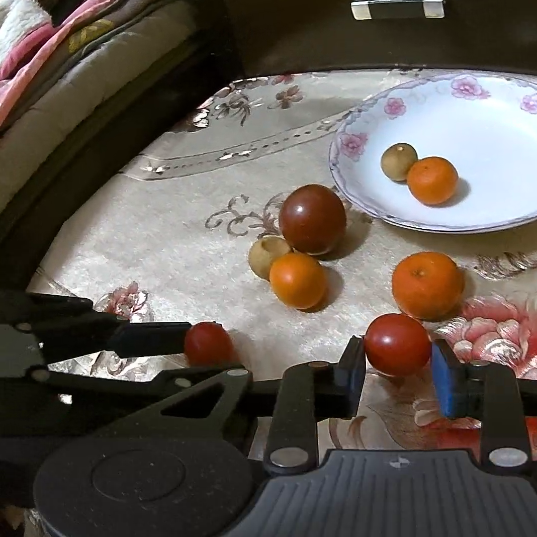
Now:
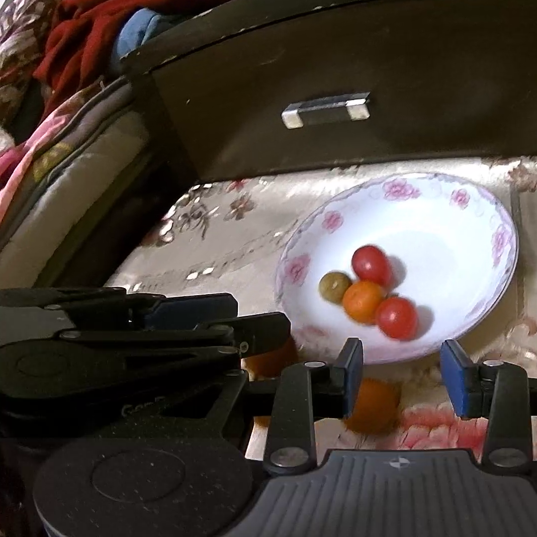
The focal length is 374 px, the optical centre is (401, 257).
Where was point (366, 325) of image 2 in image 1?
[429, 206]
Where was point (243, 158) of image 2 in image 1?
[295, 54]
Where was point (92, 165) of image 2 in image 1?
[134, 43]
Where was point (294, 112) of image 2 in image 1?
[365, 3]
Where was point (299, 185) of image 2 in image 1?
[355, 81]
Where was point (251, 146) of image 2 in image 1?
[308, 39]
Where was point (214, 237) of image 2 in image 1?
[255, 123]
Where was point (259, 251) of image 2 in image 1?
[306, 136]
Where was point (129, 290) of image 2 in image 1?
[152, 170]
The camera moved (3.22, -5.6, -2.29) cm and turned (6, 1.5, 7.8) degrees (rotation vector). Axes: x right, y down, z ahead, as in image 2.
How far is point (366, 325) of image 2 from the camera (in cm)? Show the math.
Same point in image 1: (429, 206)
Lens distortion: small
Corrected for the turn = (429, 206) rotated by (-6, -1.5, -7.8) degrees = (415, 243)
Disparity in y = 243 - 325 = -82 px
Pixels from centre = 243 - 257 = -14 px
Depth = (focal length * move down - pixels from centre * move ahead) / disparity = (374 * (-5.6) - (-14) * (-2.29)) / (-82) = (-2094.4 - 32.06) / (-82) = -2126.46 / (-82) = 25.9 cm
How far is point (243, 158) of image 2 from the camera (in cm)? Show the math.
Same point in image 1: (295, 54)
Lens distortion: too large to triangulate
Depth by eye ≈ 40.4 cm
